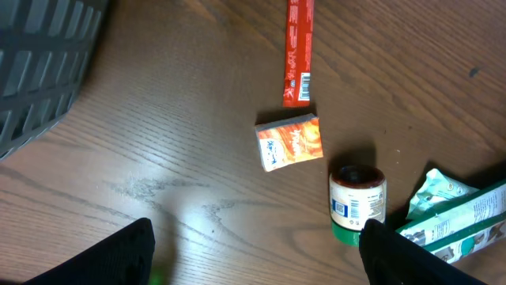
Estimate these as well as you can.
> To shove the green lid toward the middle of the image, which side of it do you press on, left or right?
right
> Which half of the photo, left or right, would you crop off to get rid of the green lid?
right
